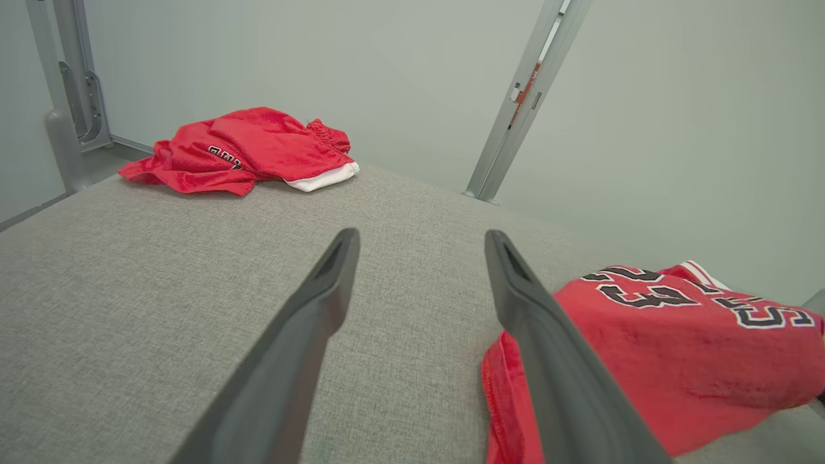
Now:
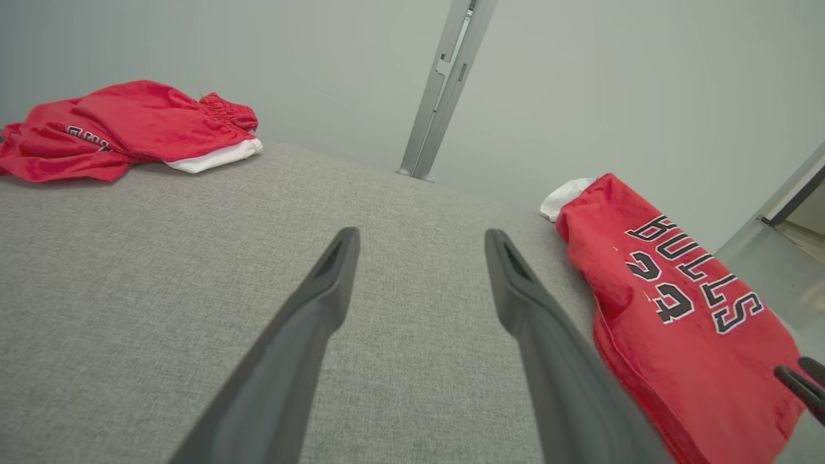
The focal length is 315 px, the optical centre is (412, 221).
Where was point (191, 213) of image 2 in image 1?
[308, 228]
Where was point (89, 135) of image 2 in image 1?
[225, 154]
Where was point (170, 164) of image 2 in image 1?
[289, 182]
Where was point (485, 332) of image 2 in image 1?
hidden
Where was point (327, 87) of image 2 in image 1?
[404, 113]
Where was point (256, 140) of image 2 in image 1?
[355, 164]
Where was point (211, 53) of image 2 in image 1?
[304, 80]
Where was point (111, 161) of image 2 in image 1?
[242, 178]
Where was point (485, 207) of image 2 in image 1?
[563, 237]
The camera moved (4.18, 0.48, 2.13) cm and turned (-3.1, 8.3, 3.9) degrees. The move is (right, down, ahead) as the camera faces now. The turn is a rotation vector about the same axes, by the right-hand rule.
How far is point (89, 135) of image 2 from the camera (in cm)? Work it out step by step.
Same point in image 1: (225, 154)
Lens distortion: too large to triangulate
Depth by eye: about 25.3 cm
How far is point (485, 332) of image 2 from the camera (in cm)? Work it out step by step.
Same point in image 1: hidden, so can't triangulate
Depth by eye: about 24.0 cm
